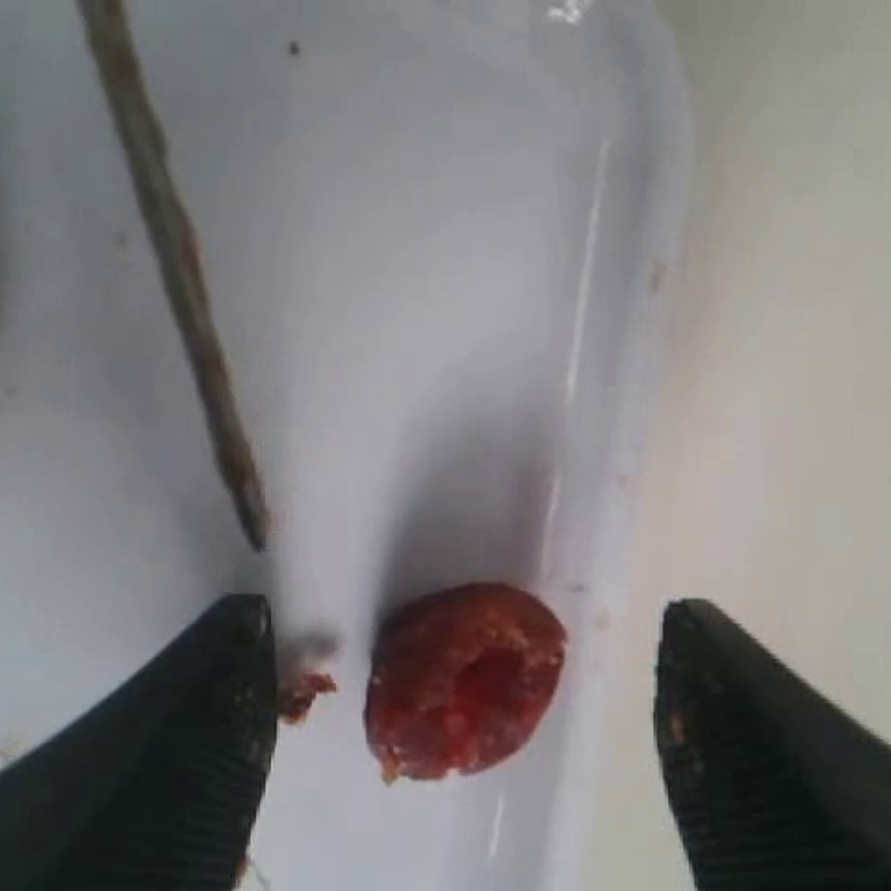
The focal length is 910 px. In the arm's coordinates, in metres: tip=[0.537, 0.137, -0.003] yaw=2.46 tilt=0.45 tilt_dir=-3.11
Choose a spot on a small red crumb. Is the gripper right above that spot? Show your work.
Small red crumb: at (305, 693)
Where the gripper would land: (464, 655)
Error right in the image ≈ -0.018 m
Error up in the image ≈ -0.008 m
Image right, in the arm's axes = (cos(yaw), sin(yaw)) = (cos(2.46), sin(2.46)) = (-0.777, 0.630)
Image up, in the arm's axes = (-sin(yaw), cos(yaw)) = (-0.630, -0.777)
Move = error right × image right + error up × image up = -0.018 × (-0.777, 0.630) + (-0.008) × (-0.630, -0.777) = (0.019, -0.005) m
Goal = tip + move = (0.537, 0.137) + (0.019, -0.005) = (0.556, 0.132) m
Length of the move = √(0.019² + (-0.005)²) = 0.01965 m
Lined up (within 0.02 m)? 0.01965 < 0.02, so yes
